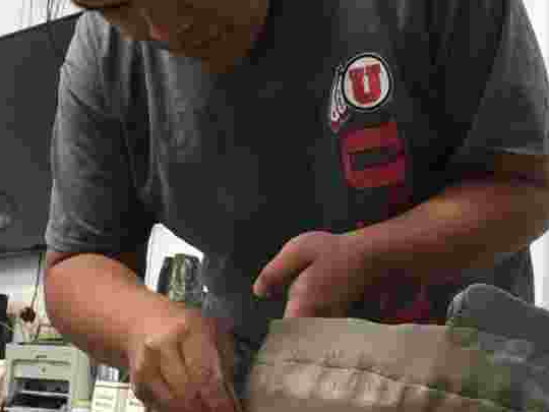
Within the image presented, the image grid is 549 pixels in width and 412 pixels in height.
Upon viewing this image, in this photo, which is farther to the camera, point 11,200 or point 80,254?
point 11,200

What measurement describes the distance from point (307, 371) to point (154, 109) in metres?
0.34

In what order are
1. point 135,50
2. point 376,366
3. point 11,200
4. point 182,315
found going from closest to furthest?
point 376,366, point 182,315, point 135,50, point 11,200

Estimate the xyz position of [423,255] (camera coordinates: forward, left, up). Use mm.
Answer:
(690, -114, -38)

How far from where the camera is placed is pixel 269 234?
85cm

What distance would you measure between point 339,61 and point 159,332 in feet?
0.89

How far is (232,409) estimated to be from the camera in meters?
0.67

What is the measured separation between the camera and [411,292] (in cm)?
76

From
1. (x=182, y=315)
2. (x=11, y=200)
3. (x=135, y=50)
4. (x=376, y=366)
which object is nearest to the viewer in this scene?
(x=376, y=366)

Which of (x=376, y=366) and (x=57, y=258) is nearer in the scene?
(x=376, y=366)

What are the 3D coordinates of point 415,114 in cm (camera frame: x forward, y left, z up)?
(77, -12, 8)

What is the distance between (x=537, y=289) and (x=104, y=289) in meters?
1.27

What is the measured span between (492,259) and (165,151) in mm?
320

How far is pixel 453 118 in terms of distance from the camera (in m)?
0.76

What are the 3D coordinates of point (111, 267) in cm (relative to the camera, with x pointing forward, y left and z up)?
(86, 15, -6)

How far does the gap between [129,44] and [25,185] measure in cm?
213

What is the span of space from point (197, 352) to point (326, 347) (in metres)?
0.11

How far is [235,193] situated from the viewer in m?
0.83

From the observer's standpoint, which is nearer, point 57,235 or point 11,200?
point 57,235

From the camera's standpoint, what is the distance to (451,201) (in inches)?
27.7

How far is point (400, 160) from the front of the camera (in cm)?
77

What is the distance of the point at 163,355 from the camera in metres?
0.68

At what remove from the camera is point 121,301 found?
79cm
